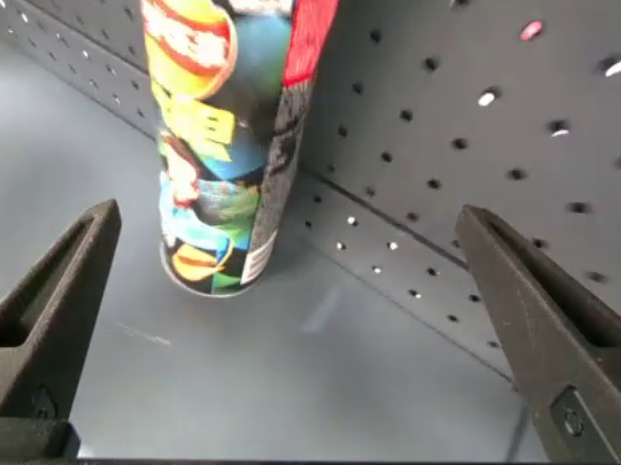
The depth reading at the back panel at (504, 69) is 16.6cm.
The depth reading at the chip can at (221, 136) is 16.5cm.
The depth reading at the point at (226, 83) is 14.5cm.
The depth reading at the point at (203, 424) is 23.1cm.
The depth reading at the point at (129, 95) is 29.7cm.
